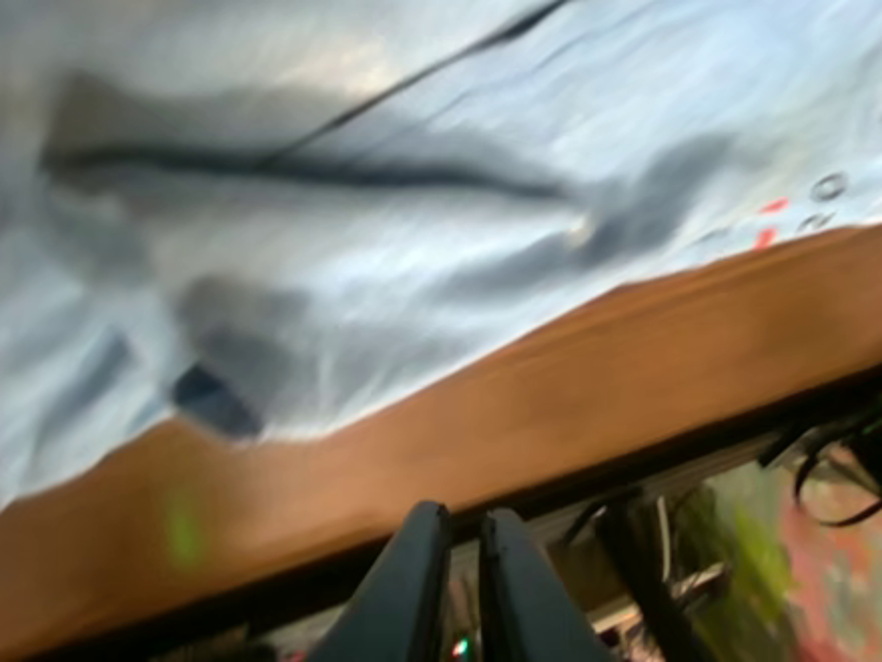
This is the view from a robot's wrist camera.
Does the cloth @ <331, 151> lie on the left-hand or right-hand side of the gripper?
left
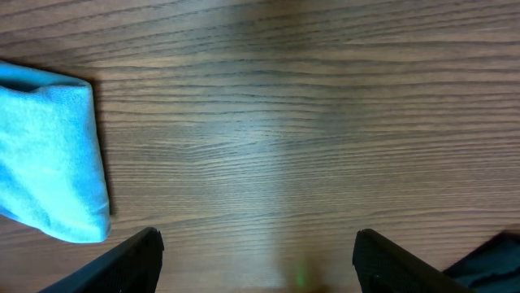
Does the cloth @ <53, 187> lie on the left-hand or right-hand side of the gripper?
left
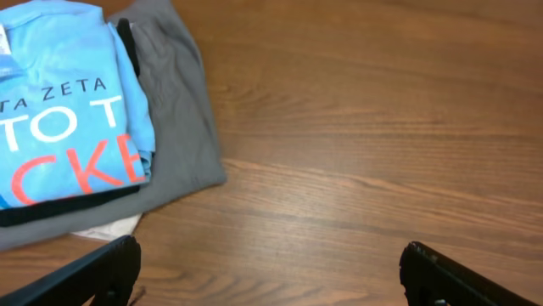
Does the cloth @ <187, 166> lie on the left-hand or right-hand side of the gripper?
left
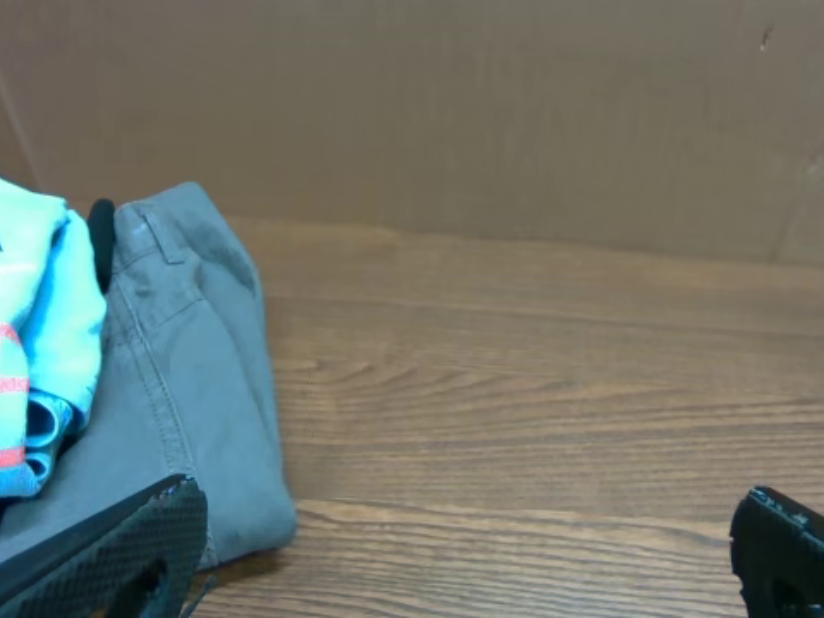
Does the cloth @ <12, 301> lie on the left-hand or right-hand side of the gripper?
left
